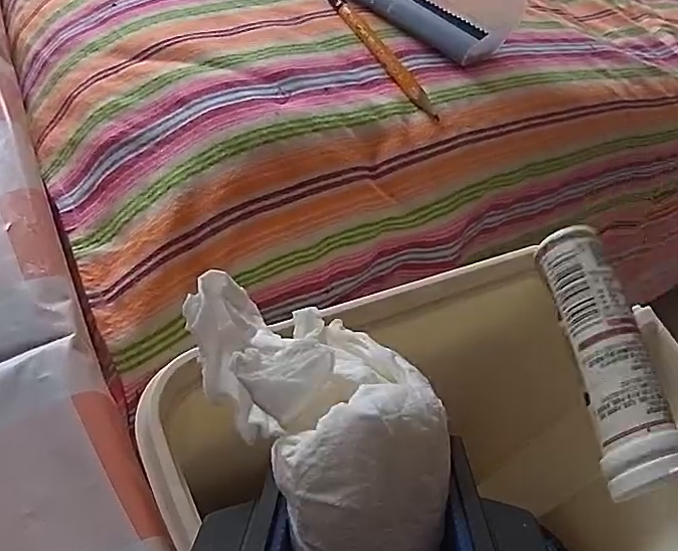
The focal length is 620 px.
Which is closest to the camera between the spot at pixel (534, 511) and the spot at pixel (69, 310)? spot at pixel (69, 310)
The spot at pixel (230, 215) or the spot at pixel (538, 105): which one is farther away from the camera? spot at pixel (538, 105)
Quick one: depth of the spot at pixel (241, 234)? (in cm) Round it. Just the number. 28
What depth would a depth sensor at the camera report for the spot at pixel (161, 25)? (in cm) Round it. Just the number. 35
